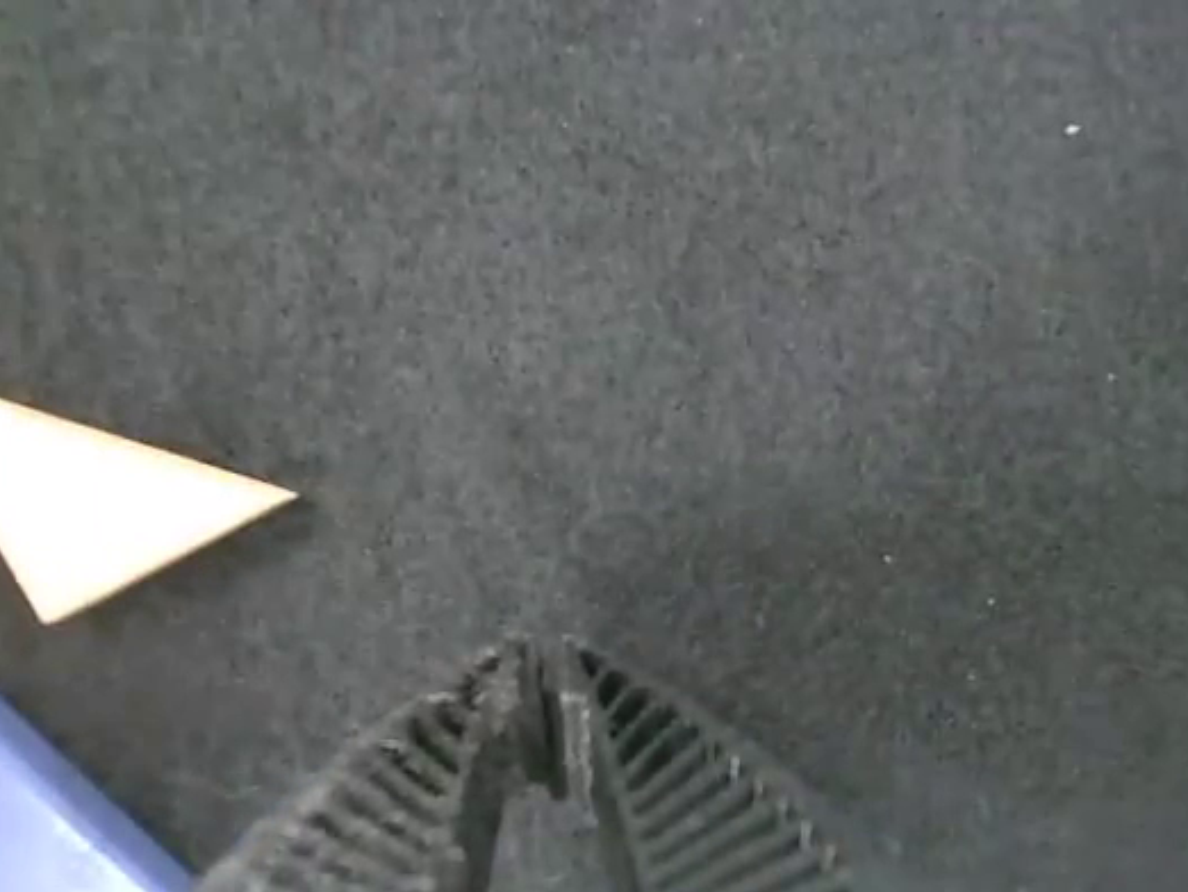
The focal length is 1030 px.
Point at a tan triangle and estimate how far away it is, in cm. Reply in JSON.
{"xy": [71, 513], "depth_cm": 13.2}
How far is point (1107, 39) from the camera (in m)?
0.13
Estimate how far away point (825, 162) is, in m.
0.14
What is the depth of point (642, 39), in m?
0.13
